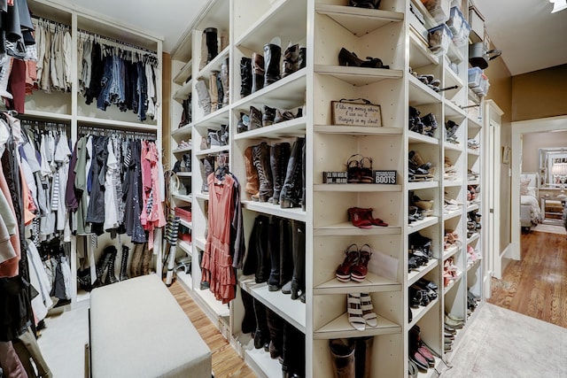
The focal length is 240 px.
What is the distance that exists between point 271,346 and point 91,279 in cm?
206

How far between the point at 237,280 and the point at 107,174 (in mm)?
1699

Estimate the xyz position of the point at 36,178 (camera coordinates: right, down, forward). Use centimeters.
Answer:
(-205, -9, 202)

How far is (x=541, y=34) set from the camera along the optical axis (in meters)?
2.75

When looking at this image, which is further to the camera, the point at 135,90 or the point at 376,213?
the point at 135,90

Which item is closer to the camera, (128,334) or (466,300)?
(128,334)

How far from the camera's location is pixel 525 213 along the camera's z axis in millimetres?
5742

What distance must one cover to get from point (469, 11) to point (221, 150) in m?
2.53

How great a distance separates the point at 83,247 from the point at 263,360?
2.16m

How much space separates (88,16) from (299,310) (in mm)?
3190

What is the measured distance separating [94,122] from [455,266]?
358 centimetres

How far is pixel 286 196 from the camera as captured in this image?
4.70 feet

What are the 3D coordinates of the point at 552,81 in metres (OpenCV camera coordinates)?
(3.87, -1.56, 3.49)

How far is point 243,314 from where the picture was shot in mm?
1889

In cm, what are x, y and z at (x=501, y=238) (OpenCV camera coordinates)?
(303, 69, 337)

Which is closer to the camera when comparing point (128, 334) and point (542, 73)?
point (128, 334)

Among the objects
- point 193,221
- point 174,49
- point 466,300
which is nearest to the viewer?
point 466,300

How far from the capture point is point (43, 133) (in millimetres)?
2229

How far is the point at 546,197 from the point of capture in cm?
712

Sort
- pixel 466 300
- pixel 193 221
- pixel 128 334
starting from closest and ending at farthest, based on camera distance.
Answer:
pixel 128 334 → pixel 466 300 → pixel 193 221

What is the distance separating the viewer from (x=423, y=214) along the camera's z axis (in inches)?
63.7

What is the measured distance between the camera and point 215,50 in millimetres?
2436

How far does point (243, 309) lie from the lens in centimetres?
188
